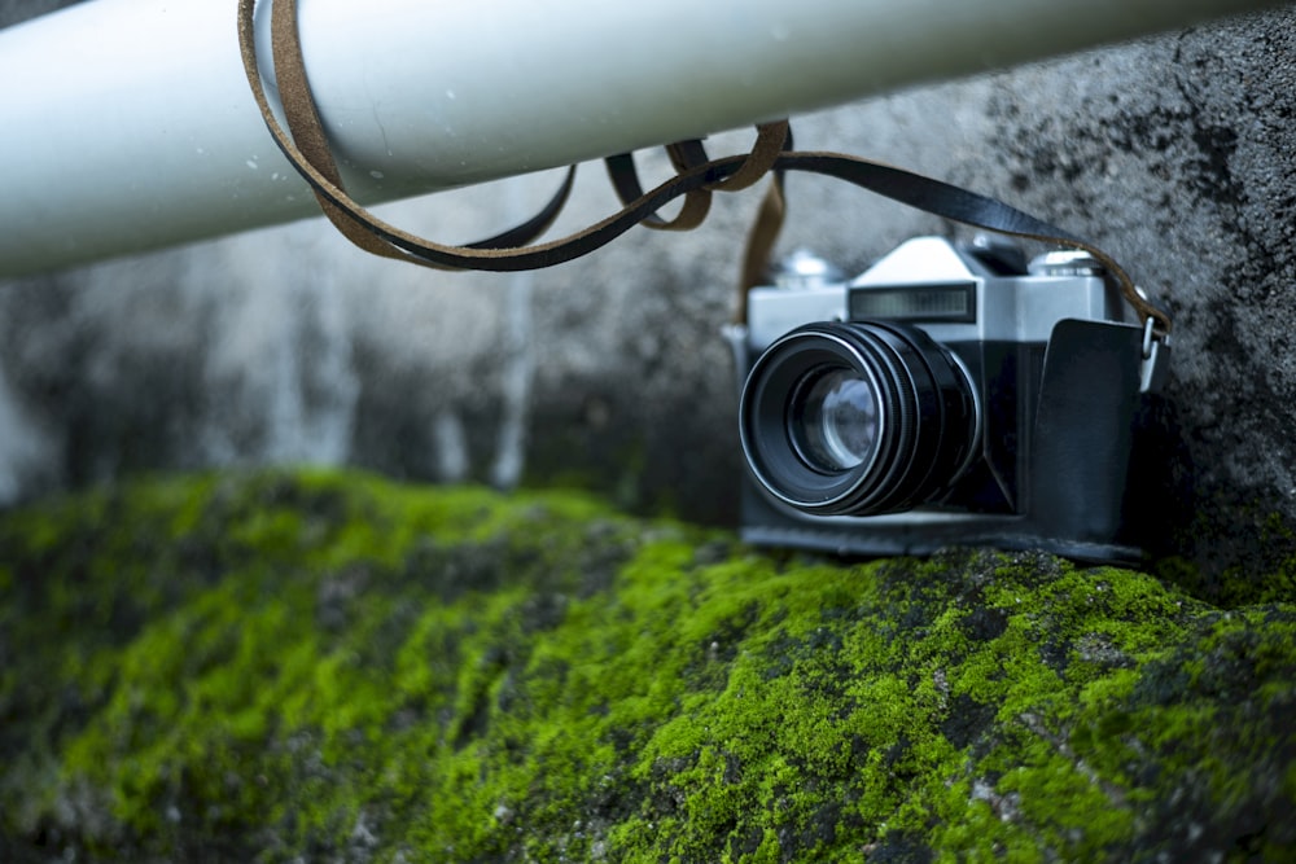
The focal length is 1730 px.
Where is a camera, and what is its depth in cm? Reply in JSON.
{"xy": [945, 404], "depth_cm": 55.0}
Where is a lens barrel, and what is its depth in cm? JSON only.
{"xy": [857, 417], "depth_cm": 58.0}
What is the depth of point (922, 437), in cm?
53.9
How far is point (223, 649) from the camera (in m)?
0.74
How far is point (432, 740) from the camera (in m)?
0.64
